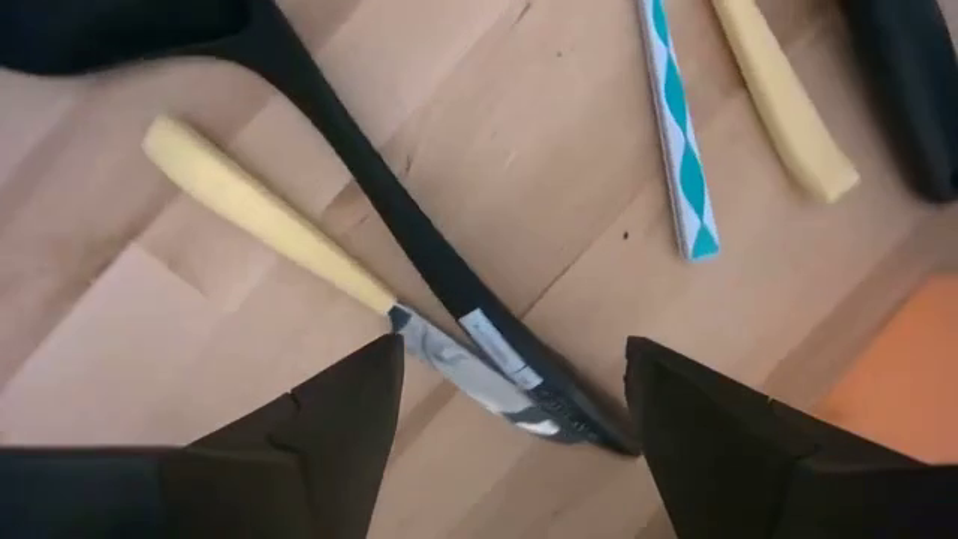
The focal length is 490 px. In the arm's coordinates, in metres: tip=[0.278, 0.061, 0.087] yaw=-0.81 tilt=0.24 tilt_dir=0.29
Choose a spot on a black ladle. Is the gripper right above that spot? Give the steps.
Black ladle: pixel (65, 36)
Spot straight below the gripper: (478, 292)
Error right in the picture: about -0.139 m
Error up in the picture: about 0.089 m
Picture right, in the arm's axes = (cos(yaw), sin(yaw)) = (cos(-0.81), sin(-0.81)) = (0.689, -0.724)
Picture up, in the arm's axes = (-sin(yaw), cos(yaw)) = (0.724, 0.689)
Move = error right * picture right + error up * picture up = -0.139 * (0.689, -0.724) + 0.089 * (0.724, 0.689) = (-0.031, 0.162) m
Target = tip + move = (0.278, 0.061) + (-0.031, 0.162) = (0.247, 0.223) m
Length of the move = sqrt((-0.031)^2 + 0.162^2) = 0.165 m
Lined up (within 0.02 m)? 0.165 >= 0.02, so no
